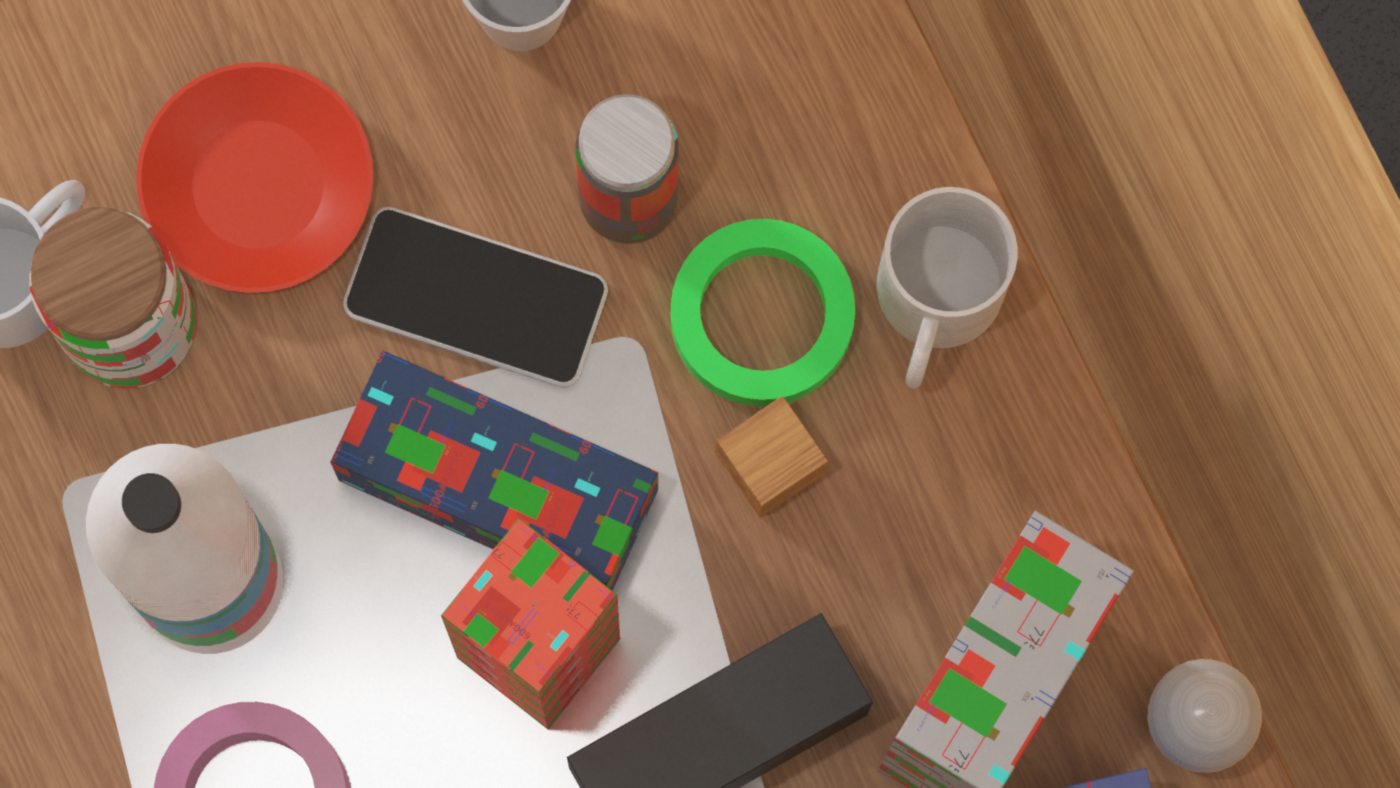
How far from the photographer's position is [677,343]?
2.583 m

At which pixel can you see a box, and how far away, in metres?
(533,623), 2.368 metres

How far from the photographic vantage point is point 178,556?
7.568 ft

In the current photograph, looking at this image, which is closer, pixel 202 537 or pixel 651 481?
pixel 202 537

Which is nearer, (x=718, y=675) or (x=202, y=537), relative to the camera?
(x=202, y=537)

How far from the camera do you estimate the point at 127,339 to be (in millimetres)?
2465

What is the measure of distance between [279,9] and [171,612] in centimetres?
44.4

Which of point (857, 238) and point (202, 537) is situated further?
point (857, 238)

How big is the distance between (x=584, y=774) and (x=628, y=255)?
0.332 m

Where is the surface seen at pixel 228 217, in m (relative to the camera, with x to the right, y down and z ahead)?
(-0.287, -0.107, 2.610)

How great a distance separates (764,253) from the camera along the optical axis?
8.554ft

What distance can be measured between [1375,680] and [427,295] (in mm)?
620

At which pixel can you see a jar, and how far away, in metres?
(627, 169), 2.470 metres

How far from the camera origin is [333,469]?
8.339ft

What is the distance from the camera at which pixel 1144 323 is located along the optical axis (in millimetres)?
2799

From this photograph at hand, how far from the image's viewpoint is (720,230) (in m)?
2.591

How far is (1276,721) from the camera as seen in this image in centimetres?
297.0

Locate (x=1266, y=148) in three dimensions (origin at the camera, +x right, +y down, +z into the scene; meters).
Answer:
(0.300, -0.130, 2.276)

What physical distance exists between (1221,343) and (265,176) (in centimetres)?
58.9
